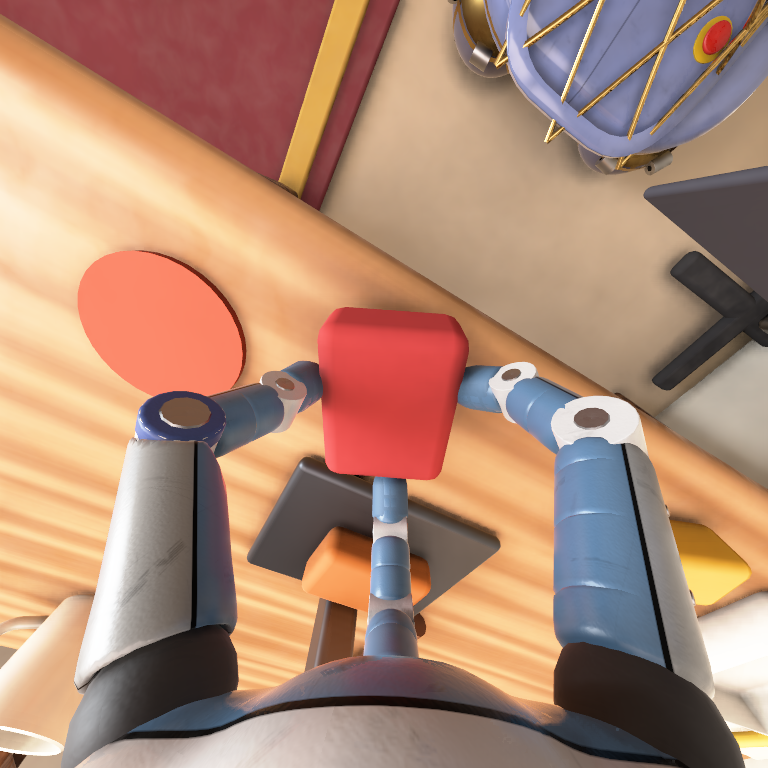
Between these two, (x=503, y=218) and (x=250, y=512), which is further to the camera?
(x=503, y=218)

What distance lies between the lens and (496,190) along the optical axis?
72.2cm

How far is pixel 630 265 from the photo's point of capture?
31.17 inches

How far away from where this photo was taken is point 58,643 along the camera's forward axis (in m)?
0.274

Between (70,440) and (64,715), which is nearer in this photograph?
(70,440)

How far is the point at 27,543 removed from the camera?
27.3 centimetres

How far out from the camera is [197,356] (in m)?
0.168

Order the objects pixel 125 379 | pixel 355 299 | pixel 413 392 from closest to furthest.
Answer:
pixel 413 392 → pixel 355 299 → pixel 125 379

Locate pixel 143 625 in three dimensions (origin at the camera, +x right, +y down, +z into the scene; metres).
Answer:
(-0.033, 0.033, 0.039)

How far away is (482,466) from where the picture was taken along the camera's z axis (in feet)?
0.679

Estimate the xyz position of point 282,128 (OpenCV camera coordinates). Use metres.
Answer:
(-0.235, -0.591, 0.660)

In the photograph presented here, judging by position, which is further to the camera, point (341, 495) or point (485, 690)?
point (341, 495)

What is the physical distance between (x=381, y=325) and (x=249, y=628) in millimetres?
421

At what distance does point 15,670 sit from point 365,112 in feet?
3.330

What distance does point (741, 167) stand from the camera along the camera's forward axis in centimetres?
68.3

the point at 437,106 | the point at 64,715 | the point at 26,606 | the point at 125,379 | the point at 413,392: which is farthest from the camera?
the point at 437,106

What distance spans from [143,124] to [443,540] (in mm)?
303

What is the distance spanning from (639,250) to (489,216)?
0.424m

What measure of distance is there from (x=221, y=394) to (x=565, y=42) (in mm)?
686

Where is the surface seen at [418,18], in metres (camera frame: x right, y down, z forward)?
(0.071, -0.755, 0.589)

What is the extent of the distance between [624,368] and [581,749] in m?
1.193

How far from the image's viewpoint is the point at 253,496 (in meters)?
0.231

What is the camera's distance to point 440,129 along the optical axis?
670mm
